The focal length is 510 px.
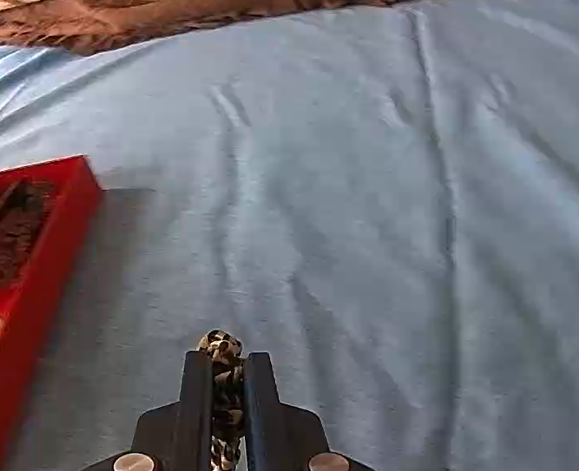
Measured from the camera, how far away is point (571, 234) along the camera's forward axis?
254 mm

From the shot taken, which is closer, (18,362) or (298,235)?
(18,362)

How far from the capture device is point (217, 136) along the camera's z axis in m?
0.383

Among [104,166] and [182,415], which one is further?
[104,166]

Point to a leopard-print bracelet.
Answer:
(224,407)

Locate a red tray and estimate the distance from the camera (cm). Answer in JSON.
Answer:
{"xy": [56, 242], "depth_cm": 29.9}

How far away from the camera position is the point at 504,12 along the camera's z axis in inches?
17.53

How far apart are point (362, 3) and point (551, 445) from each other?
486 mm

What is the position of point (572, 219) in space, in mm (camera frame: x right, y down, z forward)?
(166, -9, 261)

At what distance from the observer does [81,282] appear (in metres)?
0.303

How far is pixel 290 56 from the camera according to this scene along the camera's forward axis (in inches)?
17.77

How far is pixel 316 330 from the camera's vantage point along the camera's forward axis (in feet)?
0.820

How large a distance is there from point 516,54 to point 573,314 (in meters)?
0.259

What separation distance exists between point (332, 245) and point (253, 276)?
0.158 ft

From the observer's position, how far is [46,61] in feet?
1.890

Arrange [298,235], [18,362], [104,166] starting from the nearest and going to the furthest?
[18,362]
[298,235]
[104,166]

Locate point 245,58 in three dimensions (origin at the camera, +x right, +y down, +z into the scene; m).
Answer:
(-0.039, -0.170, 0.465)

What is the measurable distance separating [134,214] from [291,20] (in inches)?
11.97

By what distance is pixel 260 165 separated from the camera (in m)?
0.349
